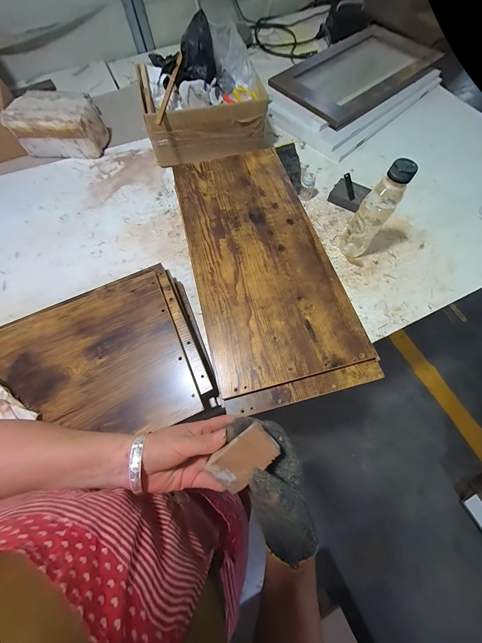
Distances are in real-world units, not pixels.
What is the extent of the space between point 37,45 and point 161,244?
1.025 m

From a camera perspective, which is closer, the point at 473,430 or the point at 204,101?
the point at 204,101

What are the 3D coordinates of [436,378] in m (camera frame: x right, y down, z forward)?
(1.088, 0.317, 1.265)

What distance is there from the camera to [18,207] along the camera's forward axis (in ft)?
2.081

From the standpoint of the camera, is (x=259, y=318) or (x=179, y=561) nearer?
(x=179, y=561)

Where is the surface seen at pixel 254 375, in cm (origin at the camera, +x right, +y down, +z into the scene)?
(2.3, 9.2, 38.4)

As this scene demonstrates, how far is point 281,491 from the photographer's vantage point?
21.8cm

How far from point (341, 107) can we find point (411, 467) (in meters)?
1.489

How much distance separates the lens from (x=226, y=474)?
227 millimetres

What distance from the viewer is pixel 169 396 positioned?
1.165 ft

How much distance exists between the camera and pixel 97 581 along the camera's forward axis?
163 mm

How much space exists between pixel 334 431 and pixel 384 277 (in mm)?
1063

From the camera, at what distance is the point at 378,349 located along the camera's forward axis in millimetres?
1325

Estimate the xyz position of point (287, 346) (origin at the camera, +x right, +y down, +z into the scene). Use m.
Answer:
(0.083, 0.044, 0.403)

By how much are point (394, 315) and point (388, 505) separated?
1.074 m

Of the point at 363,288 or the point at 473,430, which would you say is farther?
the point at 473,430

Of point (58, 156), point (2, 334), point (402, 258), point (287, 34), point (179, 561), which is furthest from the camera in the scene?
point (287, 34)

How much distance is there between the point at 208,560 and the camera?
9.71 inches

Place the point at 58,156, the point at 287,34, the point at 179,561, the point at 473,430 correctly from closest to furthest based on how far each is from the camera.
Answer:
1. the point at 179,561
2. the point at 58,156
3. the point at 287,34
4. the point at 473,430

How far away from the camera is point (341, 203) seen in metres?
0.601

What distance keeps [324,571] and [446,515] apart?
0.586 m

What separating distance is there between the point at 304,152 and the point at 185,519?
911 millimetres

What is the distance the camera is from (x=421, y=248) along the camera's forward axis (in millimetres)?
551
